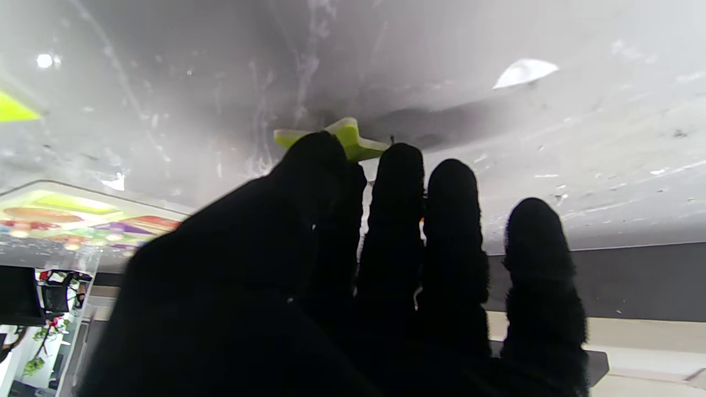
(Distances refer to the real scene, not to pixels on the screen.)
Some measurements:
Measure the straight-line distance from point (294, 180) to point (654, 337). Roughly is fine.
47cm
What's the depth to point (654, 337)? Roughly is fine.
34cm
More than 5cm between the camera and point (339, 64)?
yes
Which one is more in the foreground, point (283, 20) or point (500, 110)?
point (283, 20)
Which is nearer to us in this shot, point (222, 70) or point (435, 164)?
point (222, 70)
